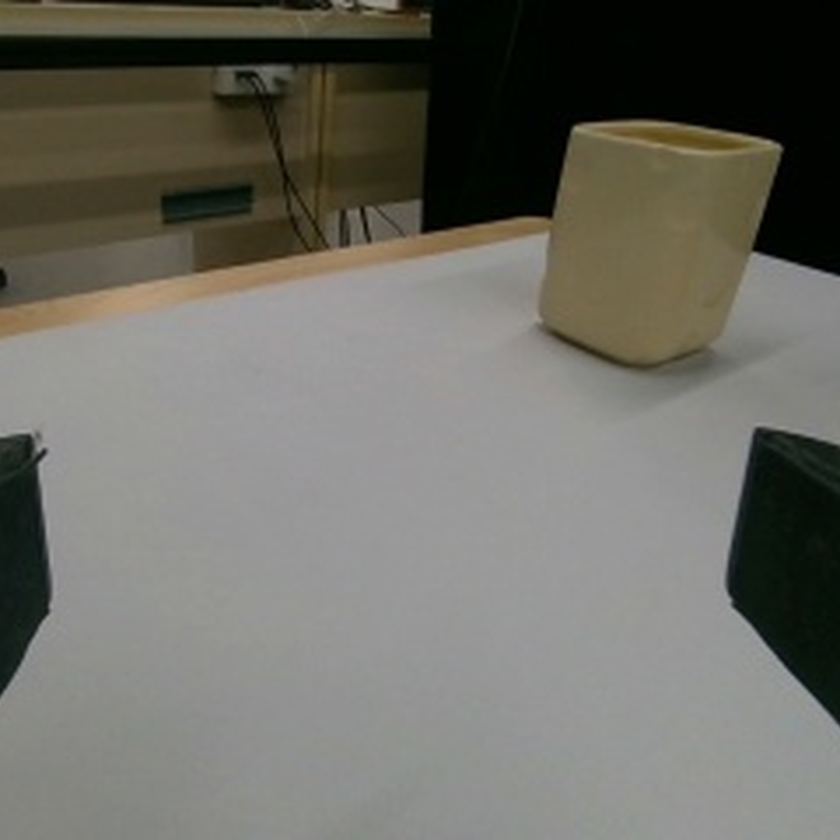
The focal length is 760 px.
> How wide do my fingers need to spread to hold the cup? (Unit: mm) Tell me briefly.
98 mm, roughly.
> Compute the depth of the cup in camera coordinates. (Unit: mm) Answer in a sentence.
The cup sits about 346 mm away.
